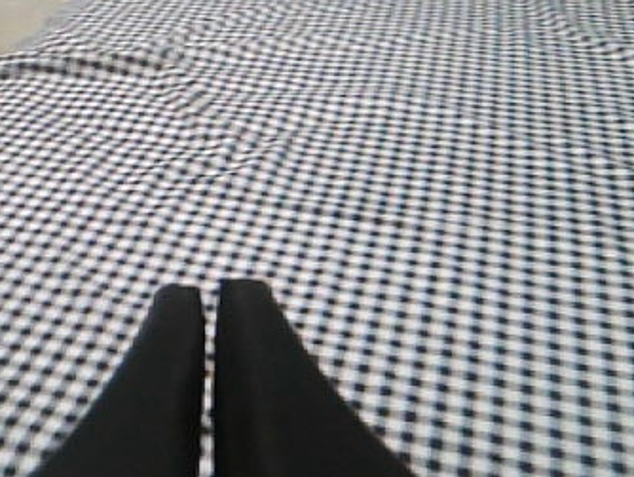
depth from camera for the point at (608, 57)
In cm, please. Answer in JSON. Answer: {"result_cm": 134.7}
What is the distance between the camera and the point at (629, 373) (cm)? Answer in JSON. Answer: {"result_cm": 80.1}
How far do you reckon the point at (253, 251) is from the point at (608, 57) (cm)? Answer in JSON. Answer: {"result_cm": 70.7}
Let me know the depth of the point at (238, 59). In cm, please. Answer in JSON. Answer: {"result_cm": 124.6}
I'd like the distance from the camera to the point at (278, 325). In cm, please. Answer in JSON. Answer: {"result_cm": 11.6}
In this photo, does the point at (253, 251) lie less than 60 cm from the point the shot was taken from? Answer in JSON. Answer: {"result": false}
